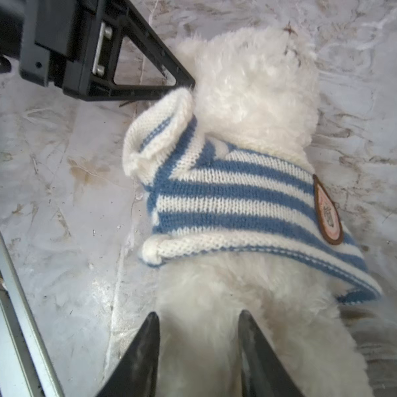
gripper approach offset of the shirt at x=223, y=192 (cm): 3.8
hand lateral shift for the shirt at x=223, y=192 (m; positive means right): 0.013
